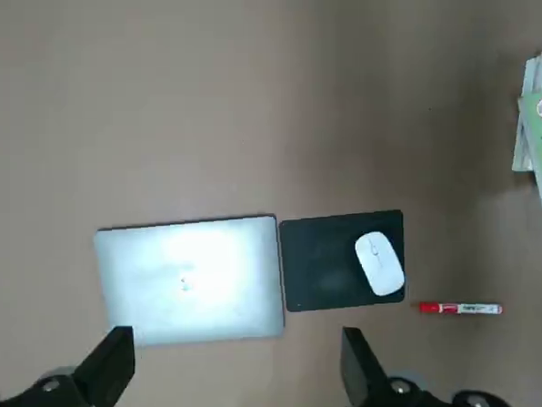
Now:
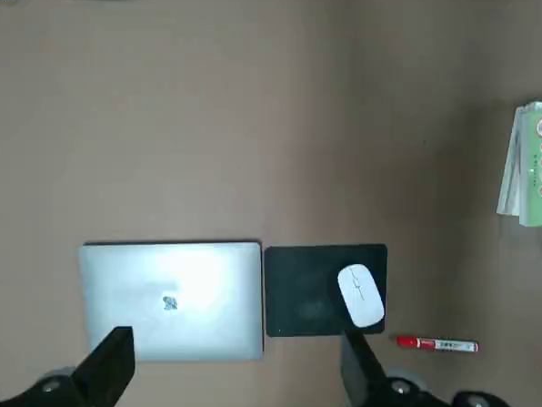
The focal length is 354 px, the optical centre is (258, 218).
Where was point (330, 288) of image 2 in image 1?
[348, 257]
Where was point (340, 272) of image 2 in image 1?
[357, 241]
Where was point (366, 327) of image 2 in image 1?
[387, 295]
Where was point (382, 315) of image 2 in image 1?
[402, 282]
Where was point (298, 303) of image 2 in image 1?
[316, 276]
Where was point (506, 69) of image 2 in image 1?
[514, 21]
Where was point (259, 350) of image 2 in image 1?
[280, 325]
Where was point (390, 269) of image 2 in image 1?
[407, 234]
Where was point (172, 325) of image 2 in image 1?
[190, 306]
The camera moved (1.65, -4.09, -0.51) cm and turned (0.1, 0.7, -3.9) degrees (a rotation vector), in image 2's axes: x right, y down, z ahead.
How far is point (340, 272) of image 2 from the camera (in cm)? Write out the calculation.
In image 1: (357, 241)
Lens distortion: small
Without the rotation = (357, 241) rotated by (-0.1, -0.7, 3.9) degrees = (351, 248)
Parallax in y = 248 − 272 = -24 px
Pixels from centre = 248 − 218 = 30 px
Depth = (focal length × move down − pixels from centre × move ahead) / parallax = (354 × (-4.09) − 30 × (-0.51)) / (-24) = (-1447.86 − (-15.3)) / (-24) = -1432.56 / (-24) = 59.7 cm
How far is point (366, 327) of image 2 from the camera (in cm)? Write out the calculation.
In image 1: (387, 295)
Lens distortion: small
Without the rotation = (387, 295) rotated by (-0.1, -0.7, 3.9) degrees = (377, 304)
Parallax in y = 304 − 327 = -23 px
Pixels from centre = 304 − 218 = 86 px
Depth = (focal length × move down − pixels from centre × move ahead) / parallax = (354 × (-4.09) − 86 × (-0.51)) / (-23) = (-1447.86 − (-43.86)) / (-23) = -1404 / (-23) = 61.0 cm
